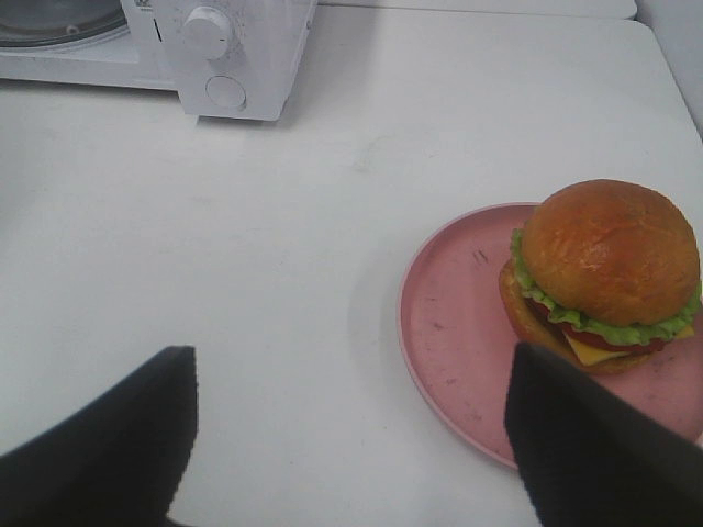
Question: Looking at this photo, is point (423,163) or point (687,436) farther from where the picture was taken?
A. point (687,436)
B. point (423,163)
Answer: B

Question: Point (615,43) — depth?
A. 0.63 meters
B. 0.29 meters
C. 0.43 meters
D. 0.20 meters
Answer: A

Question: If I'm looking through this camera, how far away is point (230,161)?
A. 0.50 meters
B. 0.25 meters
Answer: A

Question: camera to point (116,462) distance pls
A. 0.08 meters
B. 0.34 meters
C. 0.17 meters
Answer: A

